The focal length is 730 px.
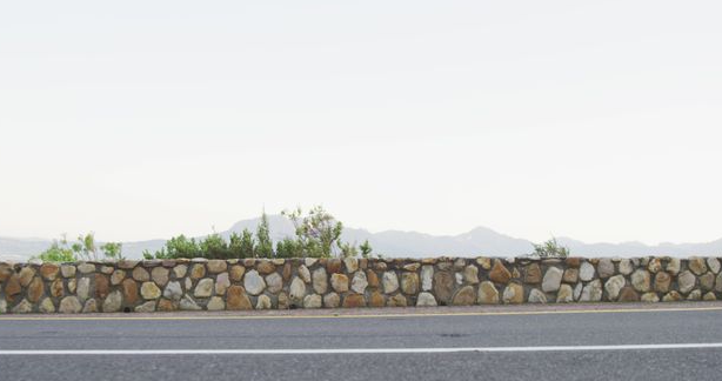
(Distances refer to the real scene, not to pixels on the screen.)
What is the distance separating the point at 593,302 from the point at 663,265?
1549 mm

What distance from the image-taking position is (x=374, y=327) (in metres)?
8.82

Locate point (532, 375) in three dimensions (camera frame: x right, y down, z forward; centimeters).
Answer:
(127, 138, 542)

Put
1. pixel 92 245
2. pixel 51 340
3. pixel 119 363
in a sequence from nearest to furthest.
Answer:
pixel 119 363 < pixel 51 340 < pixel 92 245

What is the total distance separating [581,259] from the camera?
12968 millimetres

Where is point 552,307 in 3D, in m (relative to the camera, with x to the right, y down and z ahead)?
(3.14, 1.92, 11.95)

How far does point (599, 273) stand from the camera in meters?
12.9

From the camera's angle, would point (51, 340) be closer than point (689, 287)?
Yes

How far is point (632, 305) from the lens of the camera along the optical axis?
483 inches

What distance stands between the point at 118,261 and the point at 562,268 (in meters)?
7.83

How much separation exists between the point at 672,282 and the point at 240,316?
7.69 m

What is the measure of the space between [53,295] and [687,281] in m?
11.2

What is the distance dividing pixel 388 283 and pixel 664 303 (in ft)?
15.5

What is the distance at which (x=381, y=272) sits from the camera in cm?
1264

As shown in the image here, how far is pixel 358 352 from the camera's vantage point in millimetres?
6536

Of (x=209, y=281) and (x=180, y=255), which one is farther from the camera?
(x=180, y=255)

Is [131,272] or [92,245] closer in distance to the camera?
[131,272]

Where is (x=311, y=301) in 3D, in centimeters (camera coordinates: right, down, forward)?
(-86, 190, 1246)

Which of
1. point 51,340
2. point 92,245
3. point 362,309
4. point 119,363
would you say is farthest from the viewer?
point 92,245

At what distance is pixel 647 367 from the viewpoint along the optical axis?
18.7ft

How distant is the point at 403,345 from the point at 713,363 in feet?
8.78

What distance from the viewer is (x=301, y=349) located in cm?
674

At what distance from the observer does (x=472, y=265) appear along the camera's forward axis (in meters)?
12.7
